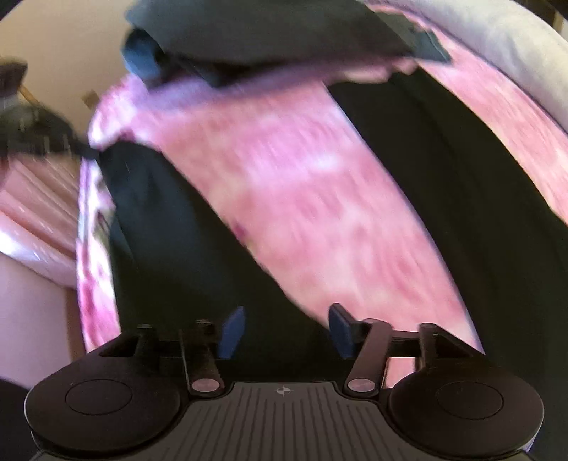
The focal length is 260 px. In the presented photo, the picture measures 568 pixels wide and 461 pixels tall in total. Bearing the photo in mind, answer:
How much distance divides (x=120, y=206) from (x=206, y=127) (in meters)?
0.14

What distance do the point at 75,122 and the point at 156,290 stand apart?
62.71 inches

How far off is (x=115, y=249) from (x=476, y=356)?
311 mm

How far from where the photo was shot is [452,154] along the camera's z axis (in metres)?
0.24

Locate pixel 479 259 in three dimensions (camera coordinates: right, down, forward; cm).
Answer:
(17.8, 1.0, 19.8)

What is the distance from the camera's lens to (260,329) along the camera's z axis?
0.600 ft

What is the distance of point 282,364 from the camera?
0.17m

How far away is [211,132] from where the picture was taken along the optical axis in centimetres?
29.0

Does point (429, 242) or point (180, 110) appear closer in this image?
point (429, 242)

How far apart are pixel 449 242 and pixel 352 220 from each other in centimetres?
9.4

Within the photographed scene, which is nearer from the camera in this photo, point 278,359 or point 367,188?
point 278,359

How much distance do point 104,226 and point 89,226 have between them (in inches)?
1.35

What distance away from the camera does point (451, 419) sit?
0.04 metres

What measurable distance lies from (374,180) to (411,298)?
0.383 feet

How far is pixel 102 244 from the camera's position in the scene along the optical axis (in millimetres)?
258

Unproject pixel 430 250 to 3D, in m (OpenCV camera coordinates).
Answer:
(0.126, 0.002, 0.210)

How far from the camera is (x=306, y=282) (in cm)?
21.4

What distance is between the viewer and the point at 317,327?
18.0 centimetres

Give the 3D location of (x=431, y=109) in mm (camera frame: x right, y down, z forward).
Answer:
(186, -178, 271)

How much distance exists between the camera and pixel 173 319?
0.632 ft

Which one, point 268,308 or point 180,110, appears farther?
point 180,110
